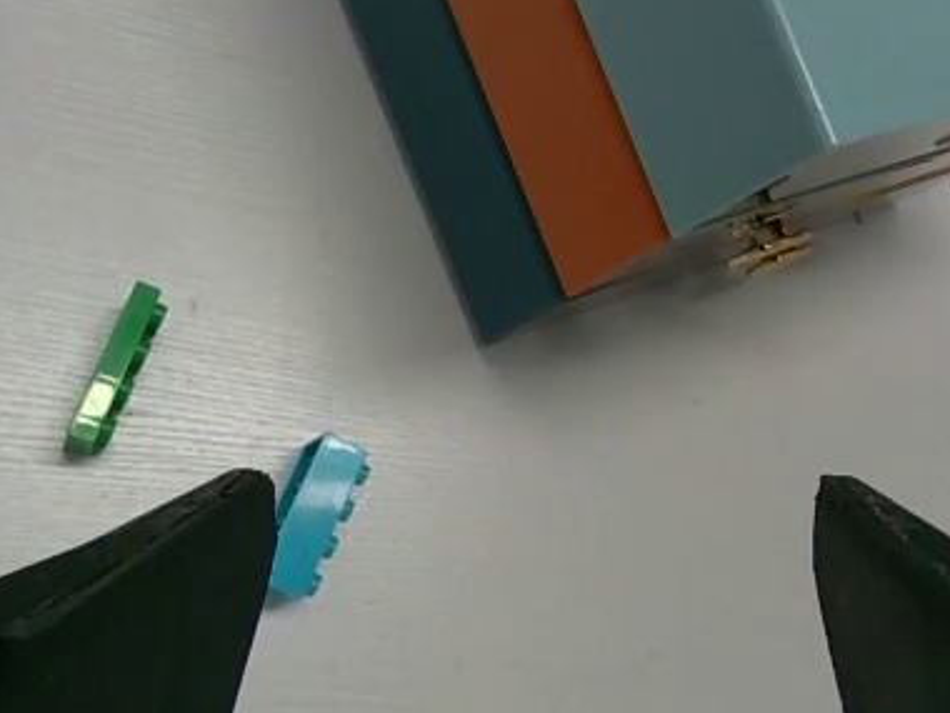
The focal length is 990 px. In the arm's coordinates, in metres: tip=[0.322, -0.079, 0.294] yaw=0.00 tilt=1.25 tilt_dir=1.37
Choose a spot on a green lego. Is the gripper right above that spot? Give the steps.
Green lego: pixel (128, 348)
Going straight down, the gripper lands at: (187, 615)
Offset right in the picture: about -0.038 m
Offset up in the picture: about 0.094 m
Picture right, in the arm's axes = (cos(yaw), sin(yaw)) = (cos(0.00), sin(0.00)) = (1.000, 0.000)
Picture up, in the arm's axes = (-sin(yaw), cos(yaw)) = (0.000, 1.000)
Move = offset right * picture right + offset up * picture up = -0.038 * (1.000, 0.000) + 0.094 * (0.000, 1.000) = (-0.038, 0.094) m
New position = tip + move = (0.322, -0.079) + (-0.038, 0.094) = (0.284, 0.015) m
Length of the move = sqrt((-0.038)^2 + 0.094^2) = 0.101 m
Lined up (within 0.02 m)? 0.101 >= 0.02, so no
